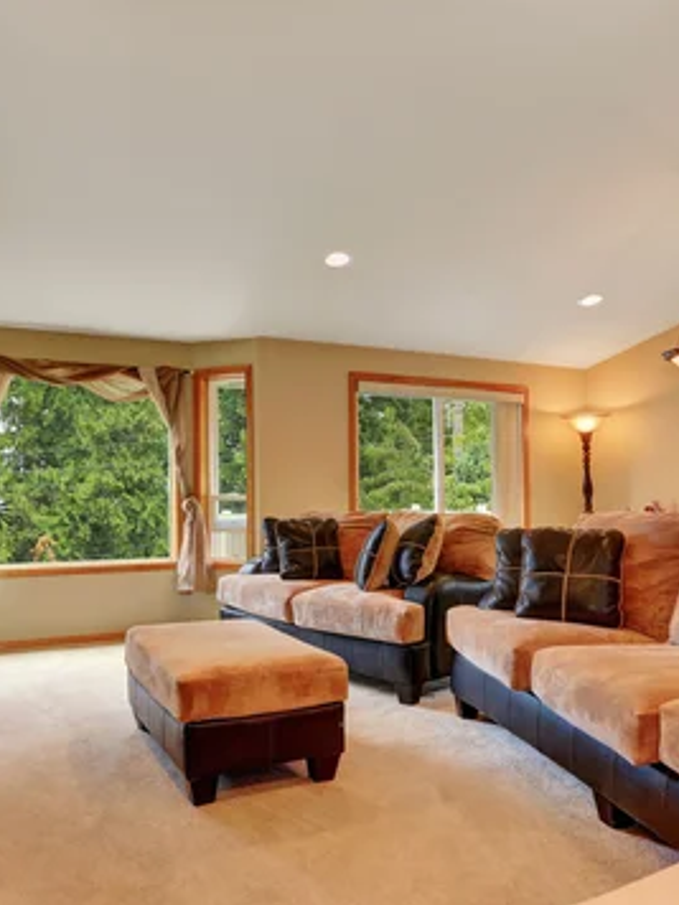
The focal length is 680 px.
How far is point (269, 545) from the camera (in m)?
4.719
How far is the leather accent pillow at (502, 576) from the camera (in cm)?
322.3
